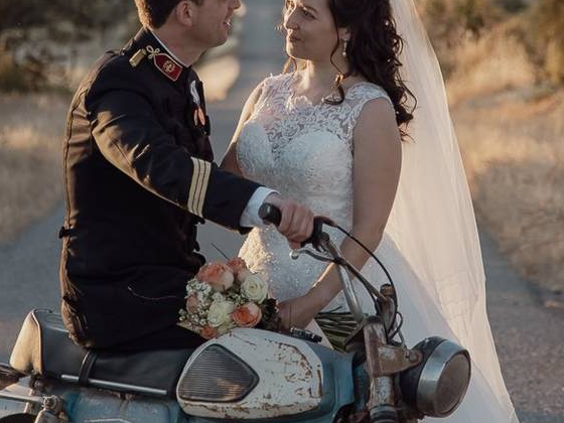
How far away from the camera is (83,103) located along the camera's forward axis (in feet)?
13.0

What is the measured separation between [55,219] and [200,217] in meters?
11.1

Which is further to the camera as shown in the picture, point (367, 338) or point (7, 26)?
point (7, 26)

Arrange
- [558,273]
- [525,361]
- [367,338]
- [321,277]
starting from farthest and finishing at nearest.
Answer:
[558,273] → [525,361] → [321,277] → [367,338]

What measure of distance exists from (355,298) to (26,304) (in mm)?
7016

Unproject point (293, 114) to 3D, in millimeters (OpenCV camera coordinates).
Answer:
(38, -321, 4997)

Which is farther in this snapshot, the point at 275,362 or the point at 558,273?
the point at 558,273

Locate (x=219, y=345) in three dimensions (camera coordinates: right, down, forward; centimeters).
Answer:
(-16, 34, 387)

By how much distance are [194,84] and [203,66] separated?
45952mm

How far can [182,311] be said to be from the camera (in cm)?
394

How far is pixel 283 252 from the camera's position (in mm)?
4936

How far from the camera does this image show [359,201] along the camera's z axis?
459 centimetres

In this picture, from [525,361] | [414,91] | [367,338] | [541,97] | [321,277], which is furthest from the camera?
[541,97]

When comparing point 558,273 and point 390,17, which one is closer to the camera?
point 390,17

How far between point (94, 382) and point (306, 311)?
25.8 inches

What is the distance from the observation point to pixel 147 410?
13.0 feet

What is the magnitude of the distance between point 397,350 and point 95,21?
2697 centimetres

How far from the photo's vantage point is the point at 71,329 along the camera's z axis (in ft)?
13.4

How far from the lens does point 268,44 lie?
52.7 m

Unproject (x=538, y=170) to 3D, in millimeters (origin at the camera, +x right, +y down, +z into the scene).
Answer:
(2577, -409, 15187)

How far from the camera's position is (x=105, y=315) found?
3.98 m

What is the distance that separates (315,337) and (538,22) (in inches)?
913

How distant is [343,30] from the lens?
481 cm
